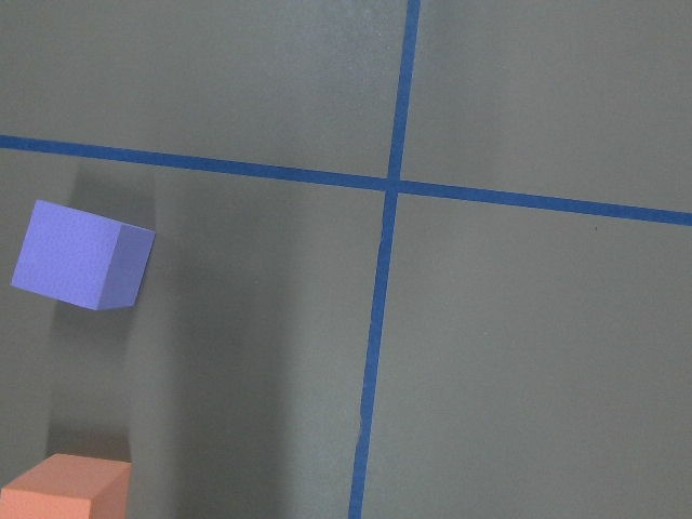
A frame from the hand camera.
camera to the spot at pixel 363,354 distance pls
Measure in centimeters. I'd say 39.1 centimeters.
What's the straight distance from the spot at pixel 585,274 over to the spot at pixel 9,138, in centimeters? ~46.8 centimeters
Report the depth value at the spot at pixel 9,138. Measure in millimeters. About 394 millimeters.
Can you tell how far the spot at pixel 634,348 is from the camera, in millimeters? 392 millimeters or so.
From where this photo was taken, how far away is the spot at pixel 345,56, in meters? Its depth is about 0.395 meters.
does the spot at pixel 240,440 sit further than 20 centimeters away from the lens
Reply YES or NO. YES
